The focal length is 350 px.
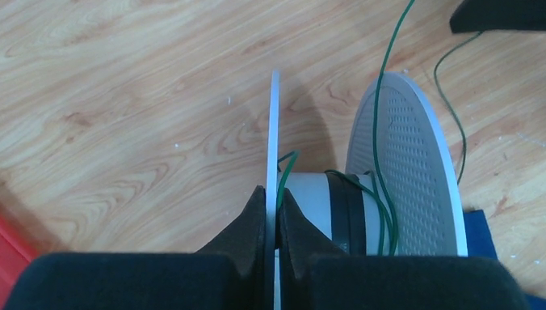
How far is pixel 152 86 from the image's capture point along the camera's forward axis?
330 millimetres

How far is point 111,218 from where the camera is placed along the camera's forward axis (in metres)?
0.325

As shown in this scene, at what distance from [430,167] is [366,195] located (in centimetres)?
6.0

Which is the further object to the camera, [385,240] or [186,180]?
[186,180]

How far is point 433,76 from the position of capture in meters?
0.321

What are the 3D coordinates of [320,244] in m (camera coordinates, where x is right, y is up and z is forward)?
(0.012, -0.022, 0.086)

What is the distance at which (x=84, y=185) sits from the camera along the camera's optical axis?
0.327 meters

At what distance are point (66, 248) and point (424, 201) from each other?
0.320m

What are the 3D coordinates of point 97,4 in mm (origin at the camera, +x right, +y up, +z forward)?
(-172, 147, 335)

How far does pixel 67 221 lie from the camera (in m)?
0.326

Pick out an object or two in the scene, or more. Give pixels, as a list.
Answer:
- thin green wire (388, 53)

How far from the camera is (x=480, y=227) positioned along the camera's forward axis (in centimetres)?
30.4

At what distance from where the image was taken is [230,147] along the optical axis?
1.064 ft

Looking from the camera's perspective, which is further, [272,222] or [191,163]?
[191,163]

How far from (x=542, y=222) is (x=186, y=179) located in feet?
1.071

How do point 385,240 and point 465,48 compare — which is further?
point 465,48

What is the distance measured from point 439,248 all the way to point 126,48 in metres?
0.319

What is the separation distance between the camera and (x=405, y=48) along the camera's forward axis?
0.323m
